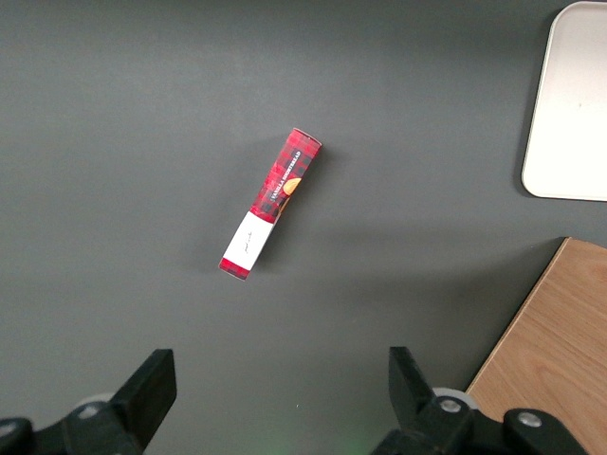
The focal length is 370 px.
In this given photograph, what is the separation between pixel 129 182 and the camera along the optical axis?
539mm

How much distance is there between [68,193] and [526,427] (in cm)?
61.6

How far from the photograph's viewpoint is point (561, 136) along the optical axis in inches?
20.59

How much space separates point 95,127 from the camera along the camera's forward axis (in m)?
0.518

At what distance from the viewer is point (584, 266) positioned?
50.6 centimetres

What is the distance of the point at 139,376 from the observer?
0.384 feet

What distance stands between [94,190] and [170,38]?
0.795ft

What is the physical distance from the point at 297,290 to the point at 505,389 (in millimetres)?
347

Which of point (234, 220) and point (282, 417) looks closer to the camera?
point (234, 220)

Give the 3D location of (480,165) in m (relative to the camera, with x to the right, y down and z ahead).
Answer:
(0.254, -0.098, 0.534)

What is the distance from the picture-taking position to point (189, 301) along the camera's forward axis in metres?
0.588

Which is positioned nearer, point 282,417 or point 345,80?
point 345,80

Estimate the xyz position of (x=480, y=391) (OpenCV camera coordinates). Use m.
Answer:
(0.292, 0.268, 0.613)

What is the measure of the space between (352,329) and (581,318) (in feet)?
1.036

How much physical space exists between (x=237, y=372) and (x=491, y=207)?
1.596ft

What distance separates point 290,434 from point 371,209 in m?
0.434

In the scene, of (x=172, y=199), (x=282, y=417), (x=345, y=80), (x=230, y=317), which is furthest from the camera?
(x=282, y=417)

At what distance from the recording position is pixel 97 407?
0.100 metres

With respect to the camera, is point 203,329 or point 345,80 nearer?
point 345,80

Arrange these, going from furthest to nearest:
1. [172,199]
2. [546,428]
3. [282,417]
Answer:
[282,417], [172,199], [546,428]

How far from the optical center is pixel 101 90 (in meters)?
0.506

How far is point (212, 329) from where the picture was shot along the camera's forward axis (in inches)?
23.62

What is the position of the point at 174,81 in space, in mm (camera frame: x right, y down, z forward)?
(-180, -208, 502)
